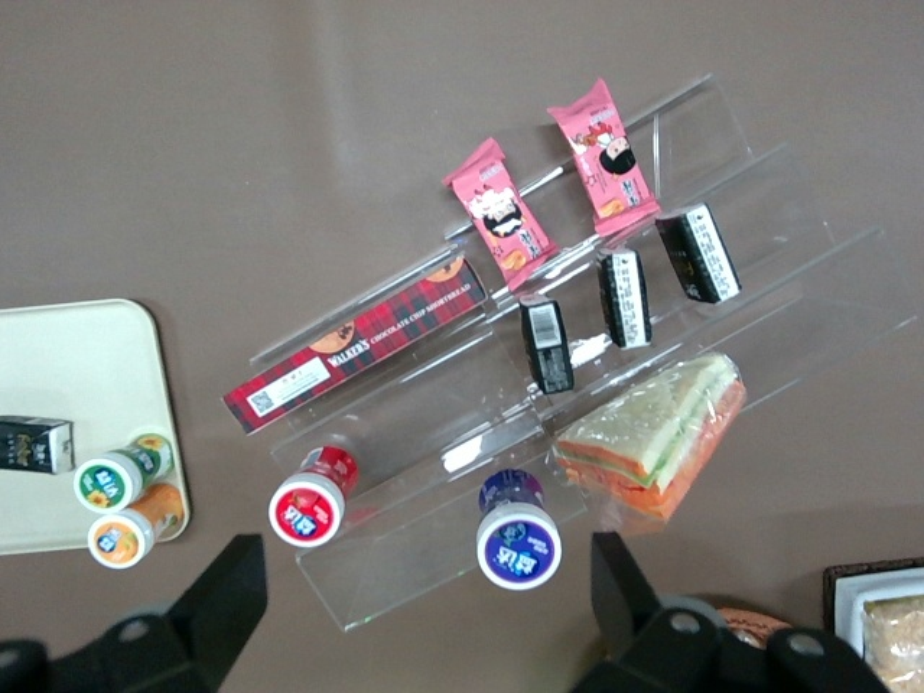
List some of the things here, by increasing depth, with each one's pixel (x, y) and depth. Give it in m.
- wrapped sandwich: [646, 446]; 0.329 m
- small black box: [693, 243]; 0.412 m
- small black box: [624, 298]; 0.421 m
- white bottle red cap: [308, 510]; 0.424 m
- small black box: [543, 331]; 0.425 m
- red plaid cookie box: [380, 332]; 0.460 m
- pink snack packet: [594, 127]; 0.471 m
- pink snack packet: [490, 197]; 0.483 m
- white bottle green cap: [109, 482]; 0.514 m
- white bottle orange cap: [121, 539]; 0.522 m
- small black box: [26, 443]; 0.566 m
- white tray: [852, 594]; 0.569 m
- clear acrylic display stand: [426, 425]; 0.576 m
- white tray: [96, 365]; 0.580 m

